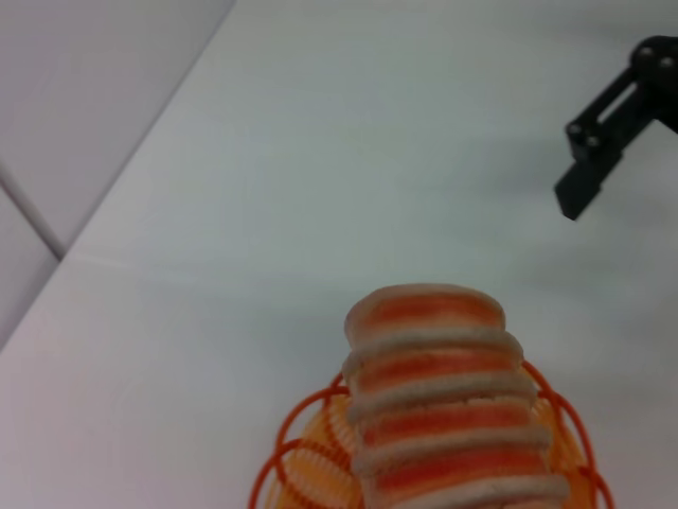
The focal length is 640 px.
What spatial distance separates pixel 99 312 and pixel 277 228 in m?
0.120

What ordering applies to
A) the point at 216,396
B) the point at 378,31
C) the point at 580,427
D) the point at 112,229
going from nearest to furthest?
the point at 580,427
the point at 216,396
the point at 112,229
the point at 378,31

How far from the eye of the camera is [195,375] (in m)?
0.351

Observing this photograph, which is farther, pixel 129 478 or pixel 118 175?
pixel 118 175

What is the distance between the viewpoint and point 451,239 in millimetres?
382

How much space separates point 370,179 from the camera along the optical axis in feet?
1.404

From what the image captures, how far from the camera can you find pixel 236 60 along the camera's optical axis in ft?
1.814

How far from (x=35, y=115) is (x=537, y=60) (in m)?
0.345

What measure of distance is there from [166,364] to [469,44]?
335 mm

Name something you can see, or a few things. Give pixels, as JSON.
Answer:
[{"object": "bread", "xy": [440, 403]}, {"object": "basket", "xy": [291, 467]}]

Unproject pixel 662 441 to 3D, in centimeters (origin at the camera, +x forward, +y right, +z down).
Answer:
(28.5, 14.5, 8.1)

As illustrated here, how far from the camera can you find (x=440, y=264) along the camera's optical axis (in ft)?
1.217

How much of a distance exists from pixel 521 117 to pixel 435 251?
0.131 m

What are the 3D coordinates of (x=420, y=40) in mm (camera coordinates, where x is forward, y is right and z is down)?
(523, 71, -175)

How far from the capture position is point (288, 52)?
1.796ft

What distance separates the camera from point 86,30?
42.3cm

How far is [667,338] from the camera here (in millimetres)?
317

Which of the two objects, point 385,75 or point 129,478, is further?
point 385,75
